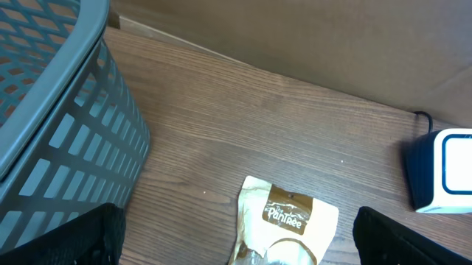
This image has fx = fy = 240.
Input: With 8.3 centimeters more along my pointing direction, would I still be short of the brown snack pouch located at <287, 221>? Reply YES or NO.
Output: YES
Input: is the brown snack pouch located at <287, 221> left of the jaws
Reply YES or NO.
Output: NO
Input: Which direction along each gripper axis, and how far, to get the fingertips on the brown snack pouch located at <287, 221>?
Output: right: 7.7 centimeters, down: 20.3 centimeters, forward: 19.2 centimeters
